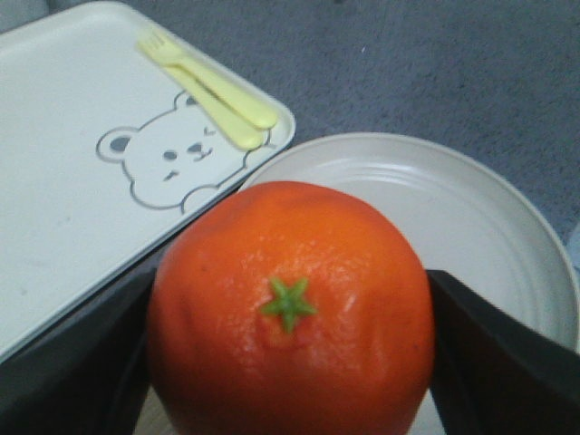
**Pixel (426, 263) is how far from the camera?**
Approx. 26.4cm.

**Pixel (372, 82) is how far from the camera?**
Approx. 38.3cm.

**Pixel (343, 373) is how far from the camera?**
Approx. 7.9cm.

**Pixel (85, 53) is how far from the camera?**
Approx. 36.6cm.

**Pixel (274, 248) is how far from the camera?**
Approx. 8.8cm.

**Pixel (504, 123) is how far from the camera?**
Approx. 36.2cm.

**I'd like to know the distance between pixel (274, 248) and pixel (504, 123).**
Approx. 33.3cm.

